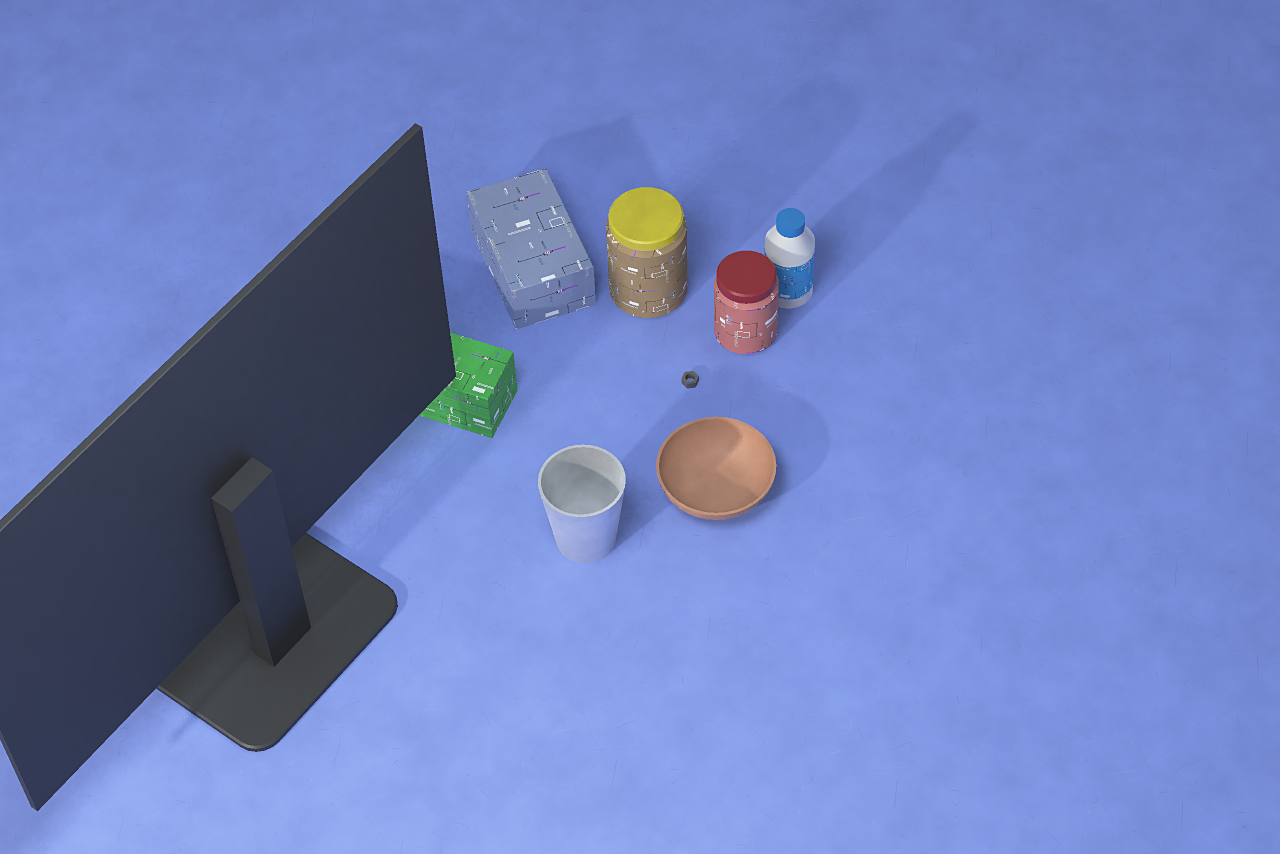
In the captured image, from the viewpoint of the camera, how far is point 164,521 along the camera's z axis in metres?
2.265

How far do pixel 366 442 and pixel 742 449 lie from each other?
0.396 meters

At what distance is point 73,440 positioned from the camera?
269.6 cm

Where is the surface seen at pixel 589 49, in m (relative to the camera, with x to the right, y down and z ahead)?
(-0.058, -0.437, 3.005)

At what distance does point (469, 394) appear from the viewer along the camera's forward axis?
8.643 feet

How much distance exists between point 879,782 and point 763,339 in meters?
0.519

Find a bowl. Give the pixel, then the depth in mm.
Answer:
(716, 467), 2652 mm

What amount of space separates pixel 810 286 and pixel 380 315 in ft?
1.821

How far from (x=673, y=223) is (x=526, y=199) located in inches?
7.52

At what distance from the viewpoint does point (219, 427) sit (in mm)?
2264

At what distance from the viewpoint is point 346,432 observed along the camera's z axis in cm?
246.5

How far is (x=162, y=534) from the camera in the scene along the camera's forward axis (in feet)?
7.456

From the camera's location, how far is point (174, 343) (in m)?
2.768

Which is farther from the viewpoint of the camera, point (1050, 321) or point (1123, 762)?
point (1050, 321)

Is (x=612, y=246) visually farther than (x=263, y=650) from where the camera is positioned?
Yes

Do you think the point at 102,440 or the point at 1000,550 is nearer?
the point at 102,440

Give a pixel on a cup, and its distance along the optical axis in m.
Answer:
(583, 500), 2.607 m

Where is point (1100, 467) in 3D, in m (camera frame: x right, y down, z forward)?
(0.469, 0.041, 2.645)

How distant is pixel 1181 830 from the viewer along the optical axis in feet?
7.889
